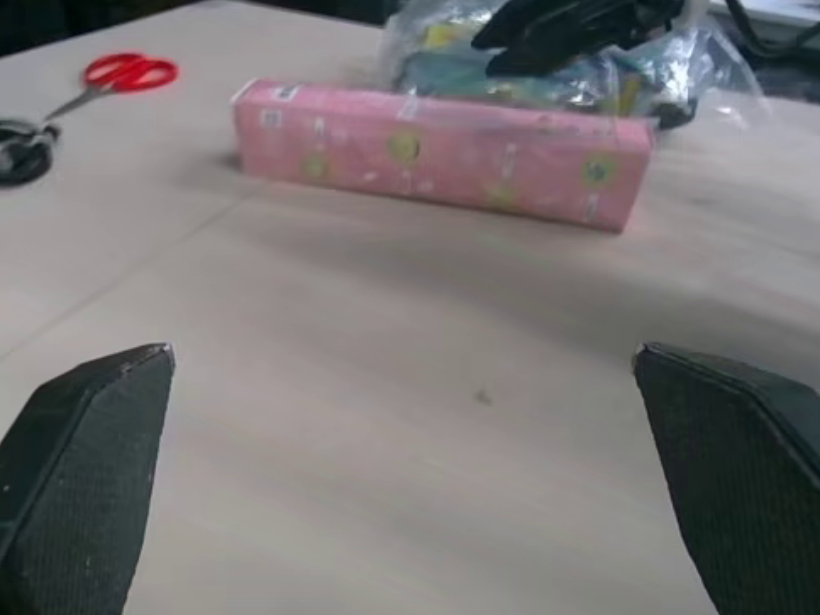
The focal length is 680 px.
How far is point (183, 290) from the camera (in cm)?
34.3
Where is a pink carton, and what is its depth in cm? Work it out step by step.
Location: (575, 168)
Edge pixels: (237, 132), (643, 177)
Size in pixels = sqrt((643 - 237)^2 + (177 - 132)^2) = 408 px
Real size ≈ 25.2 cm
Depth = focal length * real size / size in pixels = 680 * 25.2 / 408 = 42.0 cm
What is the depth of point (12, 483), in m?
0.06
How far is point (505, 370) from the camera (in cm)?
30.2
